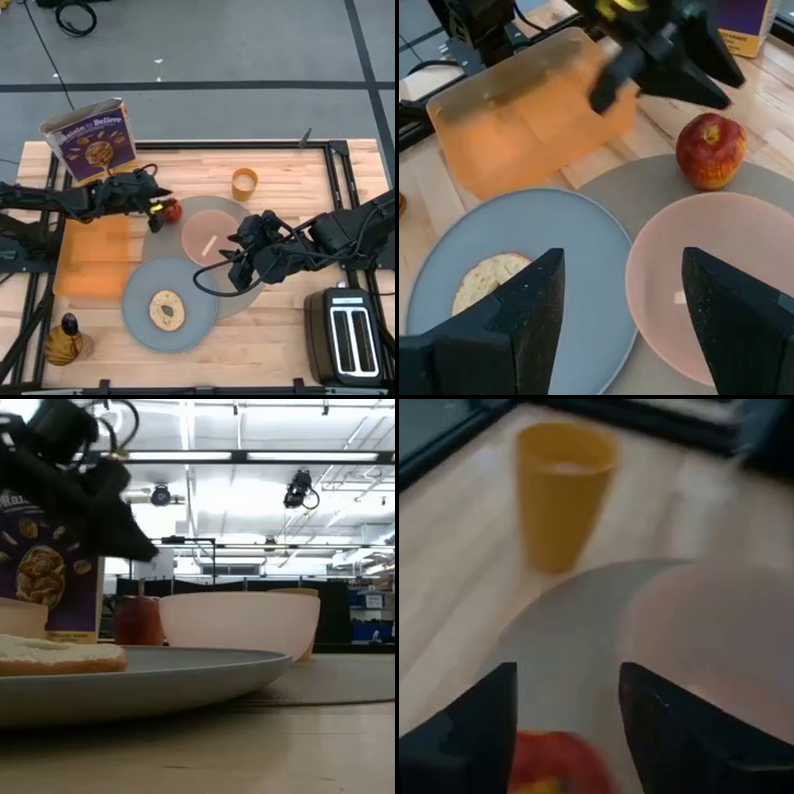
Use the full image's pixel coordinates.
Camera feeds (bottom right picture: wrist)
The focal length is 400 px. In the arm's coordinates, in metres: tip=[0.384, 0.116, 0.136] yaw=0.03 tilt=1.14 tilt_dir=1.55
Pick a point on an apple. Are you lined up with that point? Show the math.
Apple: pixel (547, 779)
Spot straight below the gripper: (551, 770)
Offset right in the image ~ -0.001 m
Offset up in the image ~ -0.004 m
Image right, in the arm's axes = (cos(yaw), sin(yaw)) = (cos(0.03), sin(0.03)) = (1.000, 0.030)
Image up, in the arm's axes = (-sin(yaw), cos(yaw)) = (-0.030, 1.000)
Move = offset right * image right + offset up * image up = -0.001 * (1.000, 0.030) + (-0.004) * (-0.030, 1.000) = (-0.001, -0.004) m
Target = tip + move = (0.384, 0.116) + (-0.001, -0.004) = (0.383, 0.112) m
Length of the move = sqrt((-0.001)**2 + (-0.004)**2) = 0.004 m
Lined up (within 0.02 m)? 0.004 < 0.02, so yes
